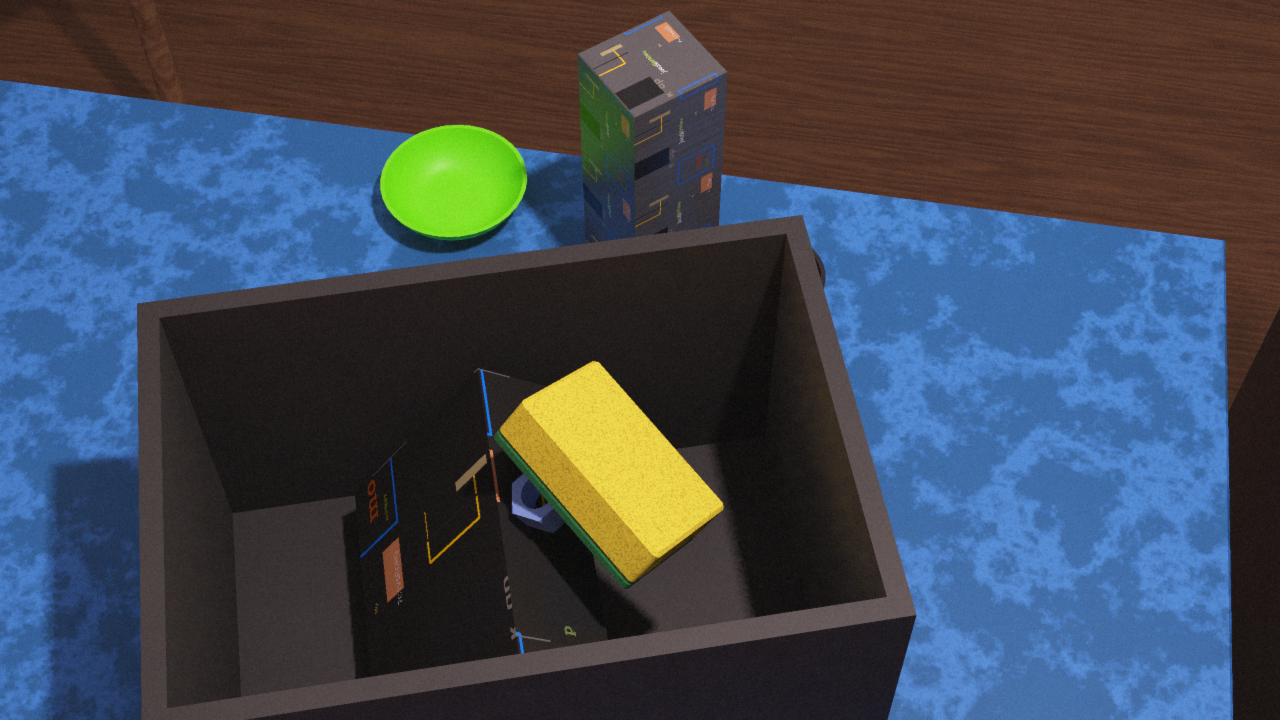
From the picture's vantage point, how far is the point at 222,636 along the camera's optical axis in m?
1.059

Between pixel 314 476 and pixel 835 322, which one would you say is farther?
pixel 835 322

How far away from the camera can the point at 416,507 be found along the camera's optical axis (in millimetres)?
1069

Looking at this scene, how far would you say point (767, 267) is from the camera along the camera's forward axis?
3.446 ft

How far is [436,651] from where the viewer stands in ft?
3.319

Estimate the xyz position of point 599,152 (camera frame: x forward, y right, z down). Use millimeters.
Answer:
(1188, -27, -138)

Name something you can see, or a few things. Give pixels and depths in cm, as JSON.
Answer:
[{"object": "bowl", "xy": [453, 182], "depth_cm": 133.1}, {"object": "sponge", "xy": [608, 472], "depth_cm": 95.2}]

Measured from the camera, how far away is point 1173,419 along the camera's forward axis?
47.87 inches

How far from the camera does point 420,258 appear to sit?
129.6cm

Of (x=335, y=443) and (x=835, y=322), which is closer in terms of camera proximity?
(x=335, y=443)

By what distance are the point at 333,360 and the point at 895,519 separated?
38.2 cm

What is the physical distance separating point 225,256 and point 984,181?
3.844 feet

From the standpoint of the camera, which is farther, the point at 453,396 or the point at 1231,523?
the point at 1231,523

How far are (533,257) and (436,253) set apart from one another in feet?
0.967

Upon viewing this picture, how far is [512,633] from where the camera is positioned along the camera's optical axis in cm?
95.3

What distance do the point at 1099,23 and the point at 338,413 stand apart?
1564mm

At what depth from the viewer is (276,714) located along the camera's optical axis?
0.859 meters

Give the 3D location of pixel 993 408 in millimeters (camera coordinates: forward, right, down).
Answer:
(1221, 241, 33)
